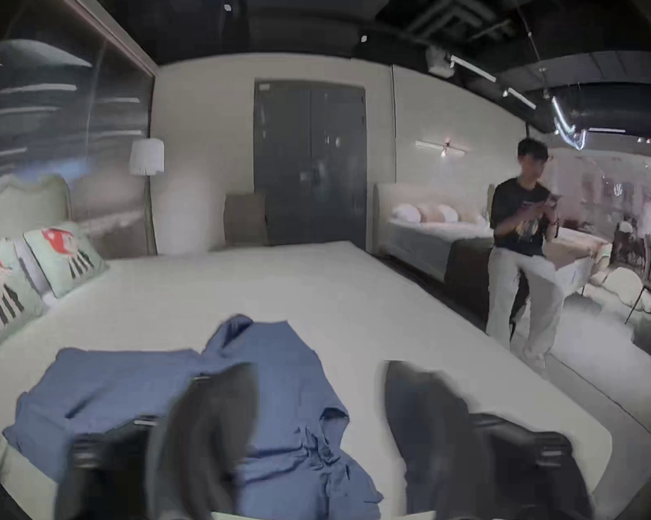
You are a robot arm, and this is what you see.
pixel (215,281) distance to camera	31.4in.
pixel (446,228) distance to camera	82.6in.
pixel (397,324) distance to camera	20.9in.
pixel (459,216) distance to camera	107.2in.
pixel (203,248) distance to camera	104.3in.
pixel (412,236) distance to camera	88.9in.
